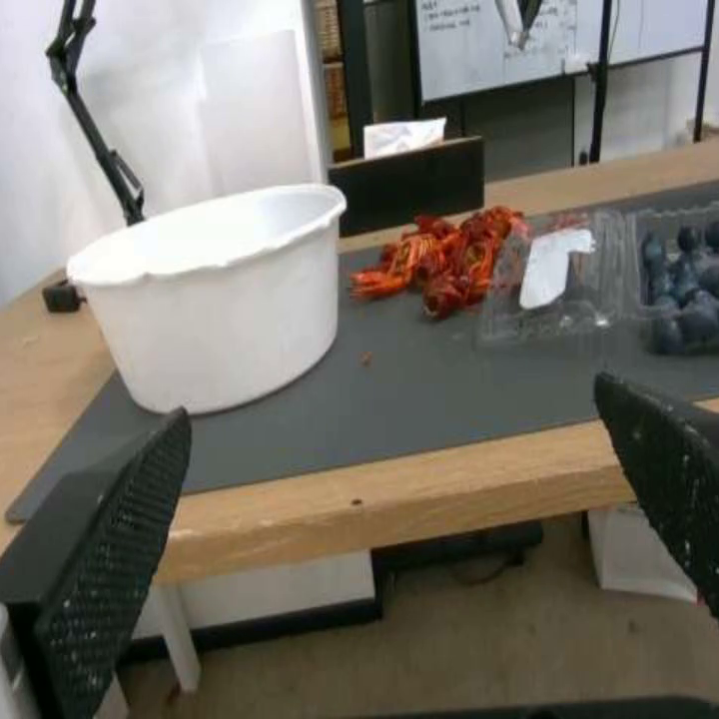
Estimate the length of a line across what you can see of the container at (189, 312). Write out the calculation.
Actual size ≈ 17.8 cm
Opposite edges: (105, 339), (337, 267)
Apparent size = sqrt((337 - 105)^2 + (339 - 267)^2) = 243 px
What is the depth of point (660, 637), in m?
1.027
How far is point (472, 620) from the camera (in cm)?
113.0
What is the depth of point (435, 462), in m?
0.279
